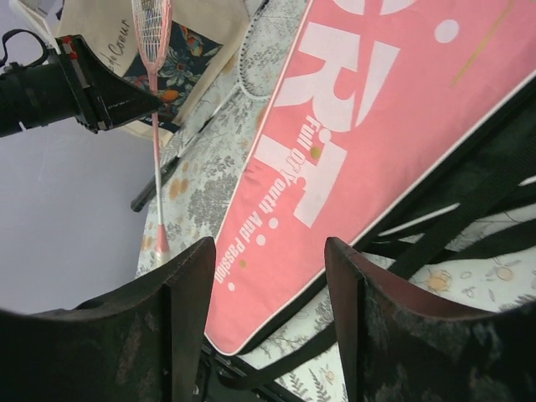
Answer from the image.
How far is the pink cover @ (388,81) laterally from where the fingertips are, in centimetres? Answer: 9.6 cm right.
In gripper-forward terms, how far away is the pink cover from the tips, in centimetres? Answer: 16.2 cm.
